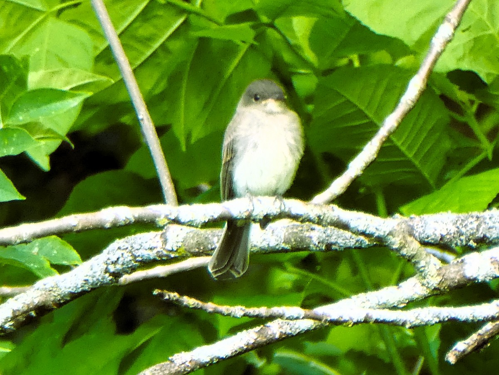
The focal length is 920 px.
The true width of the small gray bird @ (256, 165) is 0.054 m.
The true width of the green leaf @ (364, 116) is 0.075 m.
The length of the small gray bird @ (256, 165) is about 0.147 m.
